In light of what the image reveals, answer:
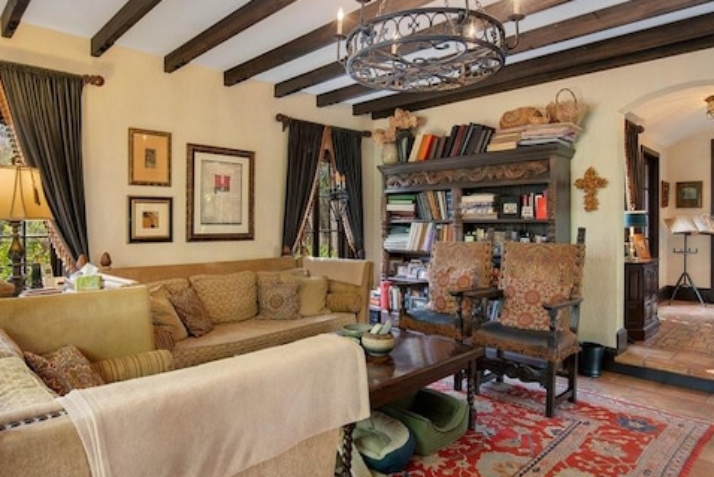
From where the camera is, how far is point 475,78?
7.98 ft

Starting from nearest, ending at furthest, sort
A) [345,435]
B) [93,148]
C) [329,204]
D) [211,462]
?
[211,462], [345,435], [93,148], [329,204]

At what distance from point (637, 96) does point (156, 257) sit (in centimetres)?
418

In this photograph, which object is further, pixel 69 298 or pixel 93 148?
pixel 93 148

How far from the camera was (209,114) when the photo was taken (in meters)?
4.20

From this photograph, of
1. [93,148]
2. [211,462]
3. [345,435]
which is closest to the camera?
[211,462]

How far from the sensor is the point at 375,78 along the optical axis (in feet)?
7.84

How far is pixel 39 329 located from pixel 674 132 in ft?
25.6

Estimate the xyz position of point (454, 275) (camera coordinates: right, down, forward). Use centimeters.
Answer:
(80, 31, 413)

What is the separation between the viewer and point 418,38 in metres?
1.88

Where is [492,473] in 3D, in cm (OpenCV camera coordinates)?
(66, 117, 251)

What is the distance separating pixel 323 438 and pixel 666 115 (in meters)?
6.17

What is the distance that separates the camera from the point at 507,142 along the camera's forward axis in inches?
174

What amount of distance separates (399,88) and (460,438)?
200 cm

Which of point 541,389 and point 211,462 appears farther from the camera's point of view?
point 541,389

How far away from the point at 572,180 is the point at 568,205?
24 cm

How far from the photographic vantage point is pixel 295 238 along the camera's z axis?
15.9 feet

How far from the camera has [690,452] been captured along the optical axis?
2840mm

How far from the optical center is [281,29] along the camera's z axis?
3.36 meters

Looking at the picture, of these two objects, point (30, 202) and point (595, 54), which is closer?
point (30, 202)

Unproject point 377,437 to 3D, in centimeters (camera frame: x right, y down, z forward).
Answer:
(9, 100, 249)

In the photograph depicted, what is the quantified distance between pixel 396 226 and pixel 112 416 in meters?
4.70

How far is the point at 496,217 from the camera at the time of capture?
4617 millimetres
